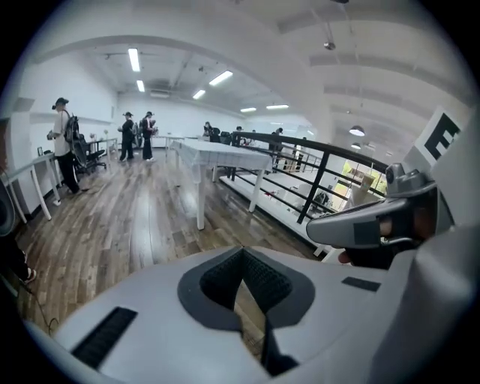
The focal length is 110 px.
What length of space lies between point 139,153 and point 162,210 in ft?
13.85

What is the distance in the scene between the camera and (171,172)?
2.30 metres

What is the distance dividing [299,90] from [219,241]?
4076 millimetres

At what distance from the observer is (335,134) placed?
5.51 meters

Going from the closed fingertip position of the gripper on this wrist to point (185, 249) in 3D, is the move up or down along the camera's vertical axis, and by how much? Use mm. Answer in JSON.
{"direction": "down", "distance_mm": 426}

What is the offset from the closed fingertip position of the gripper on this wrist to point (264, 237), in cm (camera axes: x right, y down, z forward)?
(22.1, 41.9, 100.7)

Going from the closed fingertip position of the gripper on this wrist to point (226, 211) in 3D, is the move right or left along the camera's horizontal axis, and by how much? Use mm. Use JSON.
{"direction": "left", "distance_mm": 210}

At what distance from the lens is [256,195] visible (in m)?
1.41

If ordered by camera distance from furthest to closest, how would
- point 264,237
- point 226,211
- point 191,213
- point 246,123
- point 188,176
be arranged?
point 246,123, point 188,176, point 226,211, point 191,213, point 264,237

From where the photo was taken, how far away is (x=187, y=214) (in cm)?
122.2

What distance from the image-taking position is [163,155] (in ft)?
12.28

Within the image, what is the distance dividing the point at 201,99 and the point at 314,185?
268.20 inches

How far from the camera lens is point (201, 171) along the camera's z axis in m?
0.78

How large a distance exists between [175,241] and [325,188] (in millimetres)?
1497

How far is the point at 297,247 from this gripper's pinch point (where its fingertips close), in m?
1.20

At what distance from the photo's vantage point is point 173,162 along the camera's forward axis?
3039 mm

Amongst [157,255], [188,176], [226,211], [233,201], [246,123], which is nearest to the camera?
[157,255]

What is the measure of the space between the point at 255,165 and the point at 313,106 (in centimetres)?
420.5

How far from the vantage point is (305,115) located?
122.66 inches

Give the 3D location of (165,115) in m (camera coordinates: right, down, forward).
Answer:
(-3.710, -3.711, 4.292)

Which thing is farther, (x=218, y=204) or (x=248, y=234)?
(x=218, y=204)

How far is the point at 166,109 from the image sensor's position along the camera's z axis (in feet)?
13.75

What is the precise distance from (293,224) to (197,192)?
107.6 centimetres

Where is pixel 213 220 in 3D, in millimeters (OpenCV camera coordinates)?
(-315, 322, 1212)

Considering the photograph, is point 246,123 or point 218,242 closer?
point 218,242

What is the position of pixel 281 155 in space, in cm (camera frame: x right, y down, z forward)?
(48.1, -43.9, 131.3)

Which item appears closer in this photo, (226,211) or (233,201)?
(226,211)
